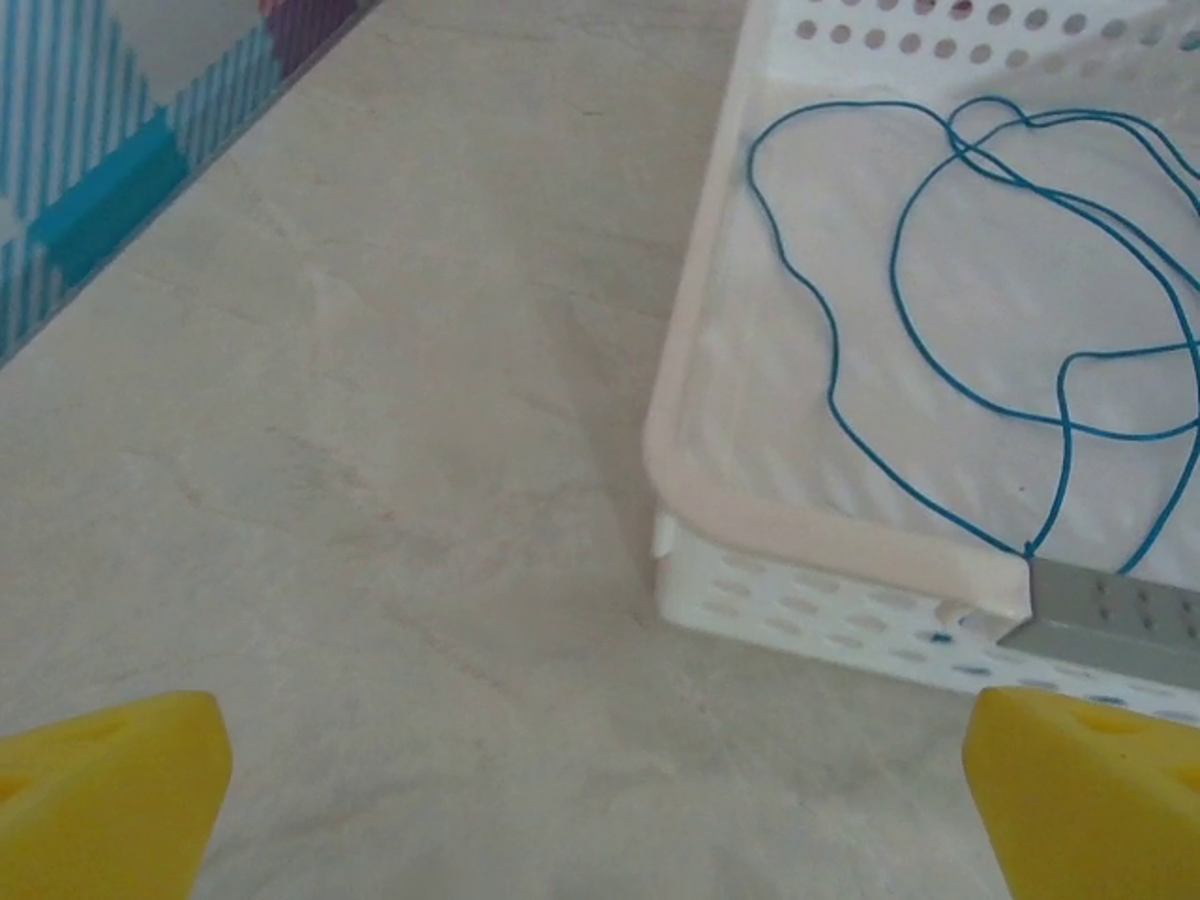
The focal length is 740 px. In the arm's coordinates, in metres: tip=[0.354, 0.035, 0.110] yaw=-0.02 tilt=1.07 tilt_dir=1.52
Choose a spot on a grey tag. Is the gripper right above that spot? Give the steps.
Grey tag: at (1116, 604)
Going straight down, the gripper lands at: (576, 838)
Offset right in the image ≈ 0.081 m
Offset up in the image ≈ 0.021 m
Image right, in the arm's axes = (cos(yaw), sin(yaw)) = (cos(-0.02), sin(-0.02)) = (1.000, -0.020)
Image up, in the arm's axes = (-sin(yaw), cos(yaw)) = (0.020, 1.000)
Move = offset right × image right + offset up × image up = 0.081 × (1.000, -0.020) + 0.021 × (0.020, 1.000) = (0.081, 0.019) m
Target = tip + move = (0.354, 0.035) + (0.081, 0.019) = (0.435, 0.054) m
Distance to move = √(0.081² + 0.019²) = 0.083 m
Lined up (within 0.02 m)? 0.083 ≥ 0.02, so no
